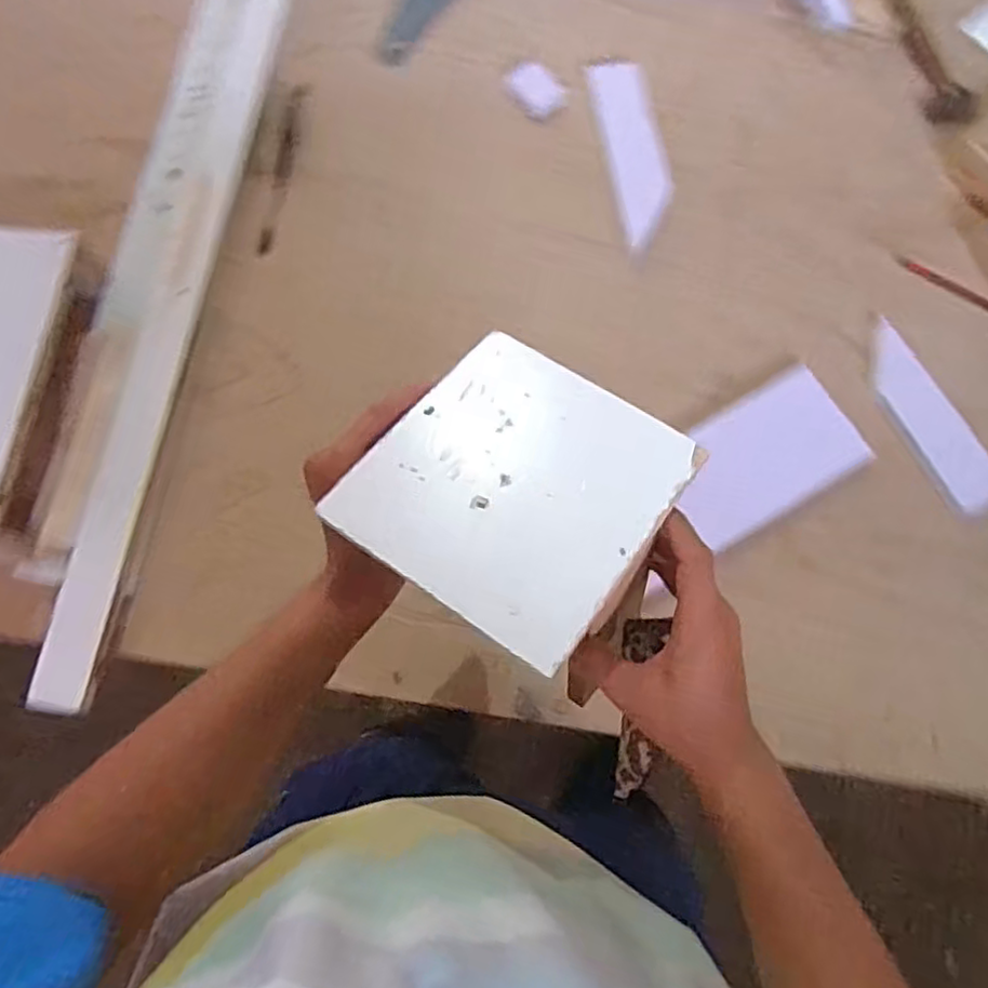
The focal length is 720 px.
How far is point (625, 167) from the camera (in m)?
0.838
